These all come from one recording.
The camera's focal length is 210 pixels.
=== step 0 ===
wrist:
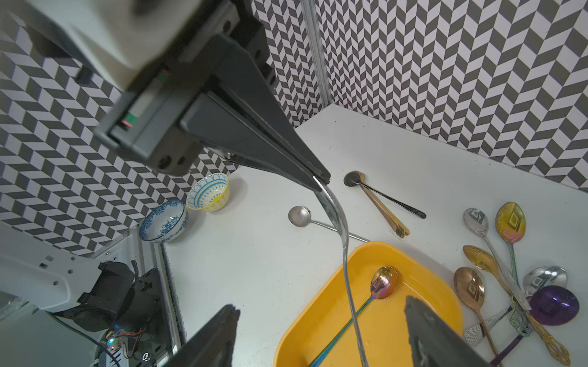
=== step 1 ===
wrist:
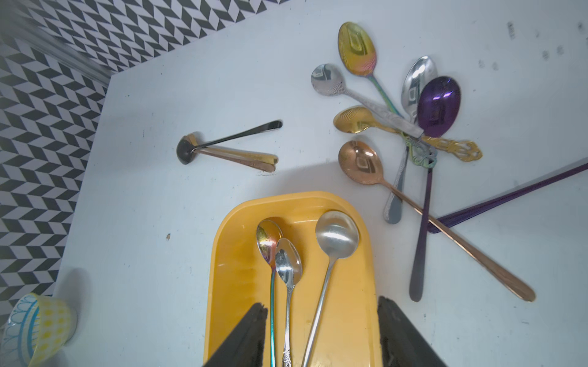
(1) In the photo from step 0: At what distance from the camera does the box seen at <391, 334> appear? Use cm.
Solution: 31
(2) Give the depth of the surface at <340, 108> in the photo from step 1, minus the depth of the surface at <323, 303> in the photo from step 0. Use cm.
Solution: -7
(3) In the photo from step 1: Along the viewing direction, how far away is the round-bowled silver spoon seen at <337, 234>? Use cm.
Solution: 20
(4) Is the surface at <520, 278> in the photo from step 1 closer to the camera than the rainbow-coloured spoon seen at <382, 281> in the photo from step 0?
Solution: Yes.
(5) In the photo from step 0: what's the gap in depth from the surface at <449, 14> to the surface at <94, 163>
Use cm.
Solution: 12
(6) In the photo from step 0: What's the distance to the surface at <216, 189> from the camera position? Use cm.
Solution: 60
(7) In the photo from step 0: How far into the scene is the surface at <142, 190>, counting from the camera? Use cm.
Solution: 60
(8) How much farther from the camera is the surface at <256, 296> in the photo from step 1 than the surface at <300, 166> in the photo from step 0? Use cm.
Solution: 12
